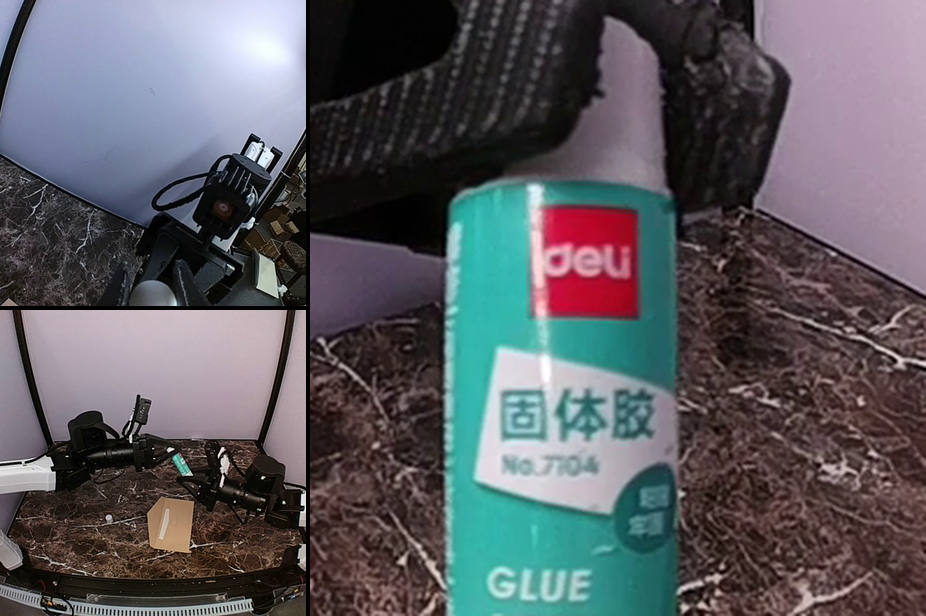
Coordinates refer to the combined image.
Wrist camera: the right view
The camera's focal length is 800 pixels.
The estimated distance from the spot at pixel x=418, y=371 to the labelled tube seen at x=559, y=498 is 62.4 cm.
In this image, the depth of the labelled tube seen at x=559, y=498 is roughly 6.6 cm.
Measured from the camera, the spot at pixel x=724, y=241 is 86.2 cm away.
Measured from the camera, the spot at pixel x=871, y=273 is 78.8 cm away.
Going straight from the spot at pixel x=906, y=319 to the spot at pixel x=724, y=241 covers 23.2 cm.
